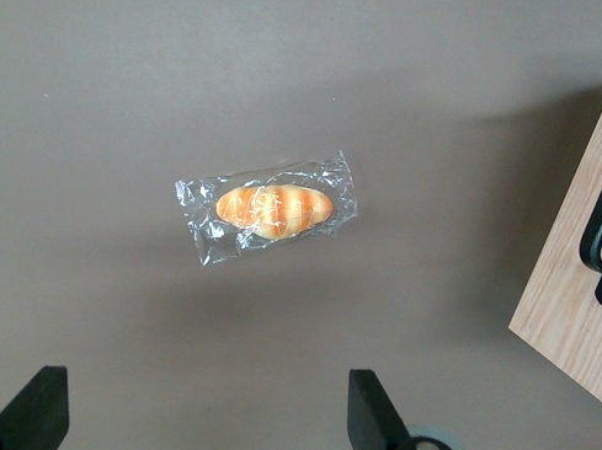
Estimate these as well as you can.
Q1. Q: how far are the fingertips from the handle at (592, 239)? Spell it out.
A1. twelve inches

